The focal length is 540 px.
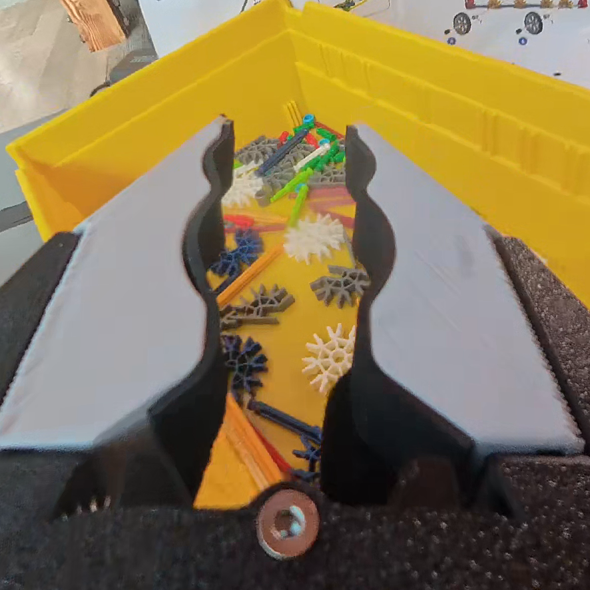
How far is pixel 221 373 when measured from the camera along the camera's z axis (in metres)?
0.082

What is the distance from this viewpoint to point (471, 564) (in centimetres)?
5.6

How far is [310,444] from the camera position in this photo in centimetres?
26.1

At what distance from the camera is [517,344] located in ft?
0.257

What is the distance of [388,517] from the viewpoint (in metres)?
0.058

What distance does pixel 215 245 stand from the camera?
0.106 metres
